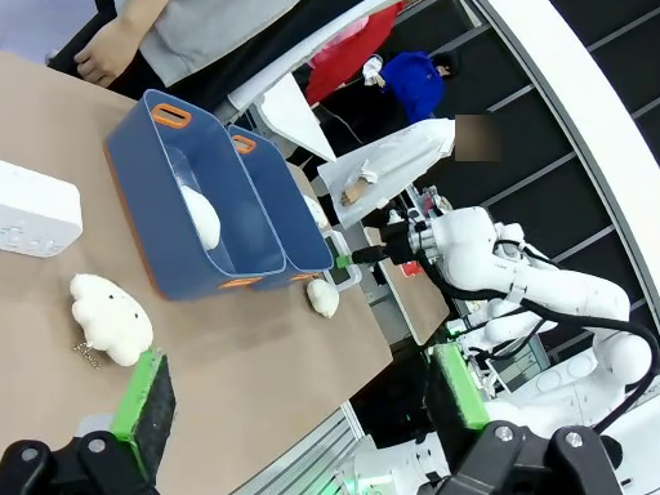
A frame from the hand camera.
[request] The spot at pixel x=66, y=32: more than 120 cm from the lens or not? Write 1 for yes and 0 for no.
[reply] 1
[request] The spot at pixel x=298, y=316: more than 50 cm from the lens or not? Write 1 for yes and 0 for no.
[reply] 1
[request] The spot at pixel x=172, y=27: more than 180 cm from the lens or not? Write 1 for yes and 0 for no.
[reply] 0
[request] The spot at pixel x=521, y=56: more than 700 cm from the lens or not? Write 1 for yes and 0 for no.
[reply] 0
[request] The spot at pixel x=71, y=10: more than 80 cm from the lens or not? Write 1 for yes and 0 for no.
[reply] 1
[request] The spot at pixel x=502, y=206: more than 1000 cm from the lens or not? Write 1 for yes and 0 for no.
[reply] 0
